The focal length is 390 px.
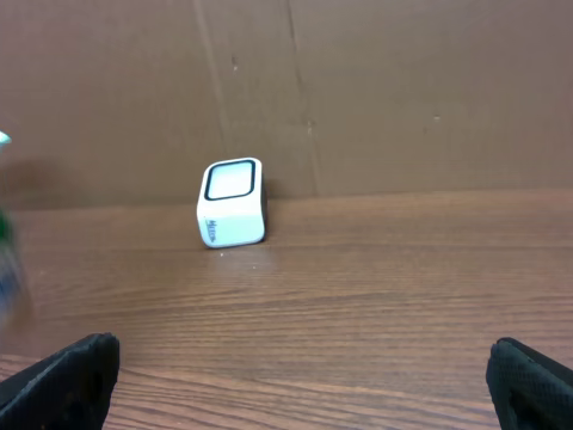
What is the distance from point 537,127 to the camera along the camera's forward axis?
50.8cm

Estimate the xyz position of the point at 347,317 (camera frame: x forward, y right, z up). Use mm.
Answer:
(373, 60, -99)

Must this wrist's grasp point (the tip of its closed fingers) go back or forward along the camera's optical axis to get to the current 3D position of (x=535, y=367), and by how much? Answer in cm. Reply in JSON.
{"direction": "back", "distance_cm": 2.1}

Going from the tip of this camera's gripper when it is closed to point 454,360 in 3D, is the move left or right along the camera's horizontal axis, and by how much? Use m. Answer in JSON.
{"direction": "right", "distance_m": 0.131}

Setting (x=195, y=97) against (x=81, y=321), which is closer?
(x=81, y=321)

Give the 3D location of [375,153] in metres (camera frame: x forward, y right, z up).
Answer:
(0.589, 0.137, 0.094)

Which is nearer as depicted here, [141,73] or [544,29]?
[544,29]

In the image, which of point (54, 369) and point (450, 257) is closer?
point (54, 369)

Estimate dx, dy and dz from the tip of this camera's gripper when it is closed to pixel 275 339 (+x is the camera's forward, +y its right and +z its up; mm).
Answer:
(267, -14, -82)

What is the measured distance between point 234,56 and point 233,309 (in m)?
0.38

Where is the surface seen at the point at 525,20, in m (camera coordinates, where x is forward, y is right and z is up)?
(0.460, 0.297, 0.240)

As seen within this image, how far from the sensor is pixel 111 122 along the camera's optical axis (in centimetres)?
70.8

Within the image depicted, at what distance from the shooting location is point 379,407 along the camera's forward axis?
10.96 inches

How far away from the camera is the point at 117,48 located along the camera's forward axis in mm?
639

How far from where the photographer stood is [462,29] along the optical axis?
48.4cm

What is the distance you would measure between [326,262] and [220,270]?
0.440 ft

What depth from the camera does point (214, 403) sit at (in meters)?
0.31

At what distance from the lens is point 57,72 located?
2.282 feet

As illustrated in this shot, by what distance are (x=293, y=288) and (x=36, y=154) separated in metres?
0.66

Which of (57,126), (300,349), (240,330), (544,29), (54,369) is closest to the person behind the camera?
(54,369)

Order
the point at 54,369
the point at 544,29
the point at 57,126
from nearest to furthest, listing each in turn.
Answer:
the point at 54,369 < the point at 544,29 < the point at 57,126

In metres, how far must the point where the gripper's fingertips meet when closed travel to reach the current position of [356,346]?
0.26

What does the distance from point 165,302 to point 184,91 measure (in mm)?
357

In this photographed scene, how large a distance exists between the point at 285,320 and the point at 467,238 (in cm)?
24.3

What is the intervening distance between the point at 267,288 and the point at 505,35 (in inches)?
17.01

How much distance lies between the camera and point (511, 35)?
0.47m

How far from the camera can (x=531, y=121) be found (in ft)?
1.66
